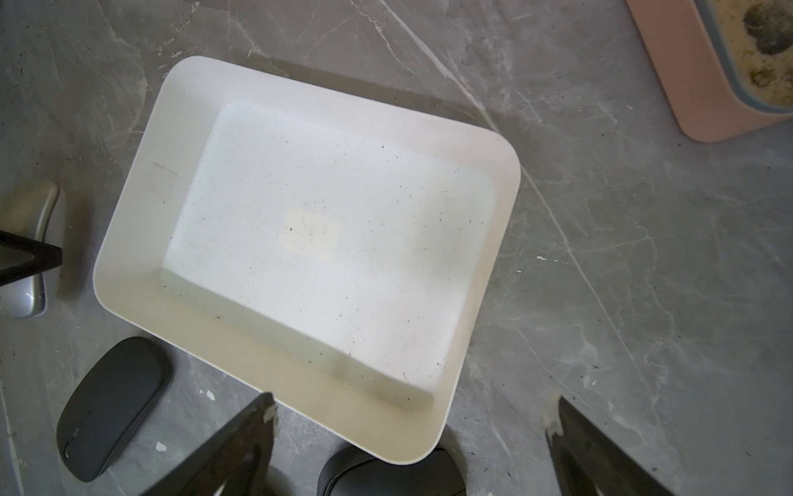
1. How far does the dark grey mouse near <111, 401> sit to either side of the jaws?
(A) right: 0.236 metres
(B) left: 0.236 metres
(B)
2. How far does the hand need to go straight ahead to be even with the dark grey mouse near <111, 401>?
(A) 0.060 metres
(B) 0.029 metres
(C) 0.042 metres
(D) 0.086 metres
(D)
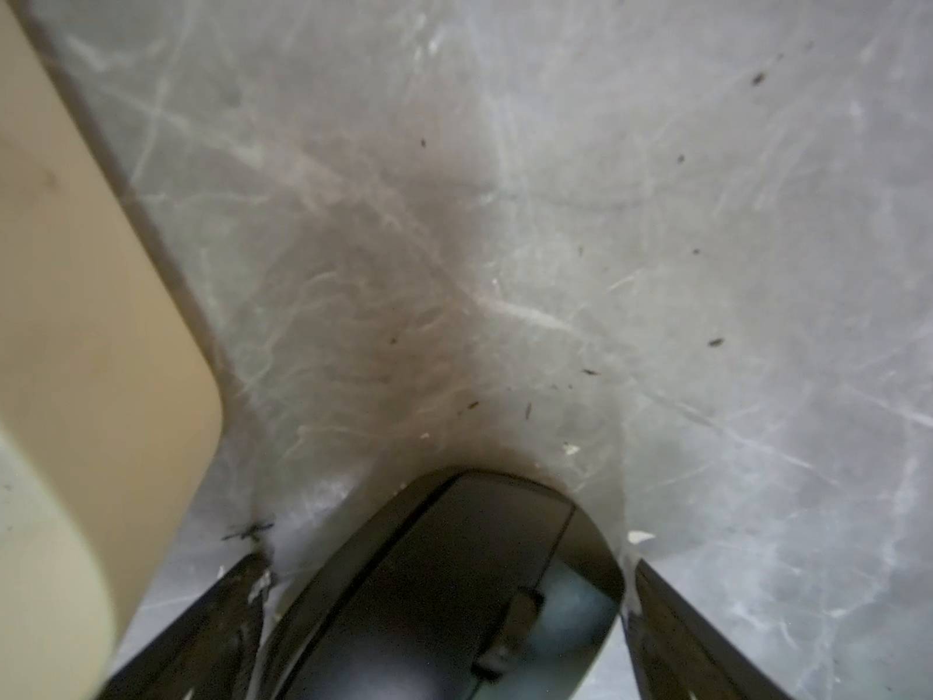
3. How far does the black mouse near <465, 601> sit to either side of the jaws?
Right: 0.006 metres.
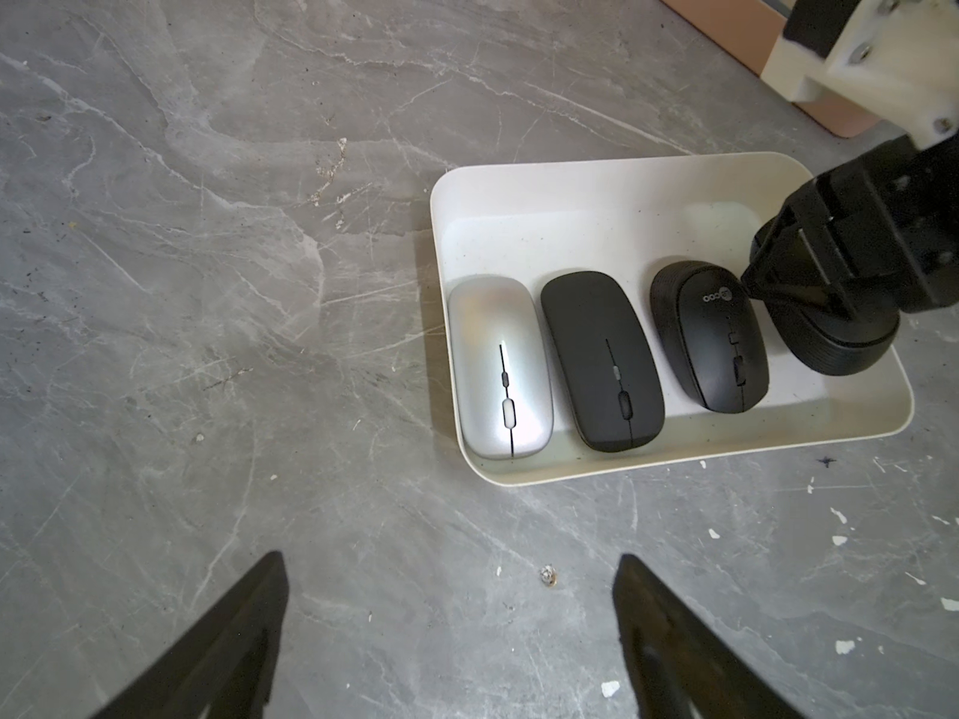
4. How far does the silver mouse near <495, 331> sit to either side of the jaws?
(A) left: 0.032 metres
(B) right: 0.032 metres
(B)
